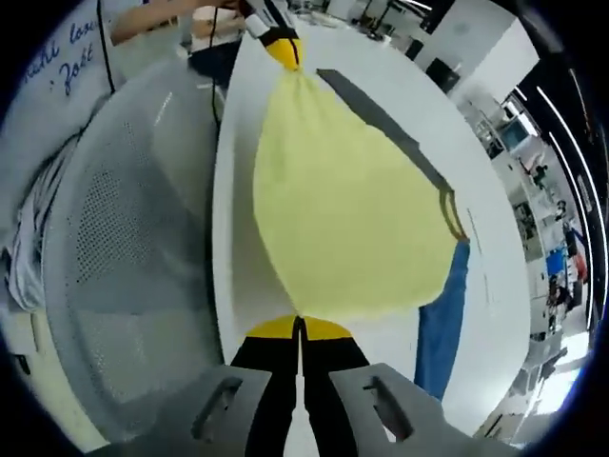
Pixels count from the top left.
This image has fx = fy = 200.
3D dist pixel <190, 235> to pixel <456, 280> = 17.8 inches
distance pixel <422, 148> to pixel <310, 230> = 15.7 inches
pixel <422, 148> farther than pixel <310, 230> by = 6.2 inches
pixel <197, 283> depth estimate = 8.3 inches
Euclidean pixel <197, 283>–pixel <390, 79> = 34.5 inches
